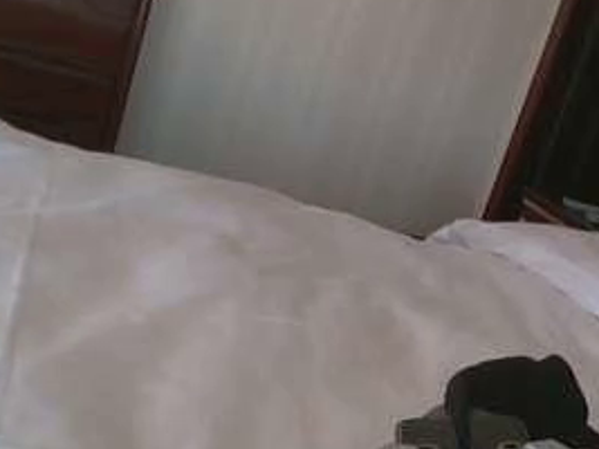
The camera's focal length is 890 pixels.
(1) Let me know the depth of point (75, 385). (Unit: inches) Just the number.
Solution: 24.0
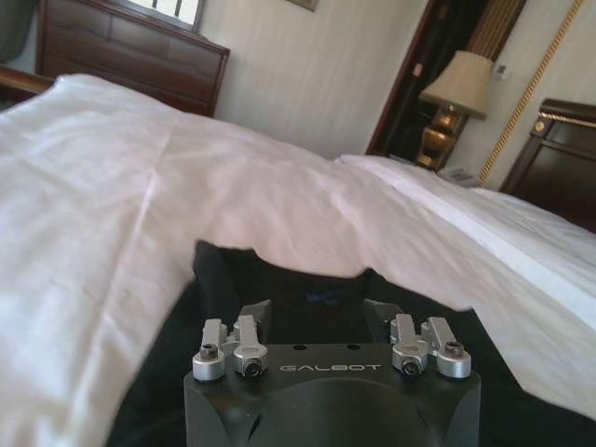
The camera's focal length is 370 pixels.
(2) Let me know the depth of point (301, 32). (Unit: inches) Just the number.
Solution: 121.2
